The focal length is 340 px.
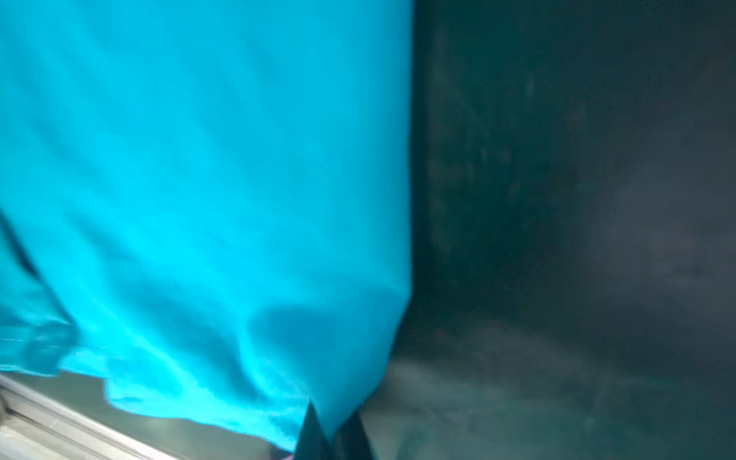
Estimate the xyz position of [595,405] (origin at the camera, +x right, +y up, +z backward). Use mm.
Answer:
(57, -42, -97)

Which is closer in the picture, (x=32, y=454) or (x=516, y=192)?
(x=516, y=192)

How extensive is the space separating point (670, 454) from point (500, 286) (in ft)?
0.20

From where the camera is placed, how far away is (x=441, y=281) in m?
0.09

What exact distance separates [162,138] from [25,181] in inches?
2.05

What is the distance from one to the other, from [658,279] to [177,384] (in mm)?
142

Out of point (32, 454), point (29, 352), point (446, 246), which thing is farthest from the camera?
point (32, 454)

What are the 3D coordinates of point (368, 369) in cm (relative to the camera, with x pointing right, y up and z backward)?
(0.0, -3.6, -9.7)

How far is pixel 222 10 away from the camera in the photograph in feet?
0.16

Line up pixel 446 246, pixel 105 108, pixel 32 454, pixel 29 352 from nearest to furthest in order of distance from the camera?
pixel 105 108 → pixel 446 246 → pixel 29 352 → pixel 32 454

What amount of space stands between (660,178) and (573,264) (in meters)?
0.02

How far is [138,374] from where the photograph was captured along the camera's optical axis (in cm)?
12.2

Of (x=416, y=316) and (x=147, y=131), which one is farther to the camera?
(x=416, y=316)

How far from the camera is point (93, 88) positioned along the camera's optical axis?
2.33 inches

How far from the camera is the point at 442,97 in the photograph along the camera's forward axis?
0.225 feet

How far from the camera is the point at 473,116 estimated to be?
0.07 meters

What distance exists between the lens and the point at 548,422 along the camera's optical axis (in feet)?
0.34

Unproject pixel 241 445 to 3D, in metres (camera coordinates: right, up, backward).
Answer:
(-0.058, -0.092, -0.152)

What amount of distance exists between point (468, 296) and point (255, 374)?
69 mm

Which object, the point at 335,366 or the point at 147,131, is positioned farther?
the point at 335,366

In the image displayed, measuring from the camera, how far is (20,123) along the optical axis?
0.223 ft

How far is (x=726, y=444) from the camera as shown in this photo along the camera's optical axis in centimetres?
9.5
